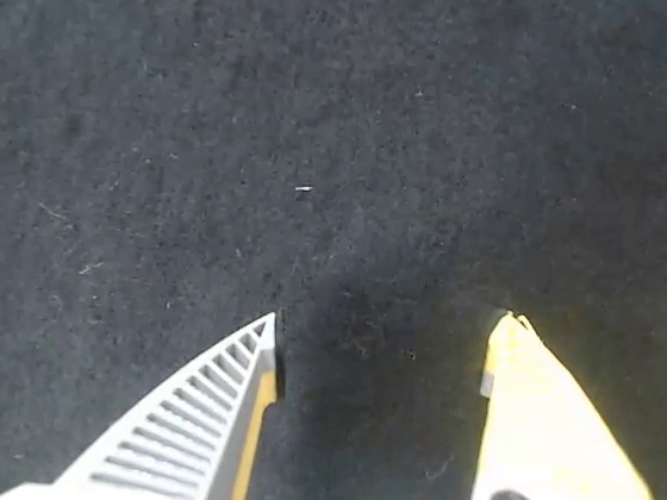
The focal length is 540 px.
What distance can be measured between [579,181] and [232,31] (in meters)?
0.104

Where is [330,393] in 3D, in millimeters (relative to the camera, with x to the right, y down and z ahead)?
(-1, 38, 144)

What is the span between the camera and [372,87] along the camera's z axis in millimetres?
151

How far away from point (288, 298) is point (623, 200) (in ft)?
0.309

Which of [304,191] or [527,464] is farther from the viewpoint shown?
[304,191]

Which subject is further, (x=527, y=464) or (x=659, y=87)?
(x=659, y=87)

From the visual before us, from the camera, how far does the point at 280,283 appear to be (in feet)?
0.478

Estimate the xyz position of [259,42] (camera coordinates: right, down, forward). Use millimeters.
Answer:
(-21, -58, 151)

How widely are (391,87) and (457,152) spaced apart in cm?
2.6

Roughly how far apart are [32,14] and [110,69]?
0.091 feet

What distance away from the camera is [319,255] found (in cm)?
14.7

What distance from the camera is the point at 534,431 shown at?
0.091 metres

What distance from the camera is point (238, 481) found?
3.71 inches

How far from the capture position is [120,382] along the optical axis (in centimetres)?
14.3

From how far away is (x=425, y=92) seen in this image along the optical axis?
0.151 meters

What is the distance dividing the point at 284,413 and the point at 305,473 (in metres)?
0.016

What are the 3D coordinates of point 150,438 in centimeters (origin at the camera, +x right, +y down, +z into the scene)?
(-3.0, 3.1, 8.8)

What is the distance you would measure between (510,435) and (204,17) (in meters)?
0.131

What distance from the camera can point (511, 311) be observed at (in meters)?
0.146

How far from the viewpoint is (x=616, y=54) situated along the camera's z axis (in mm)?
154

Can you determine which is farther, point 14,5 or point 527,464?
point 14,5
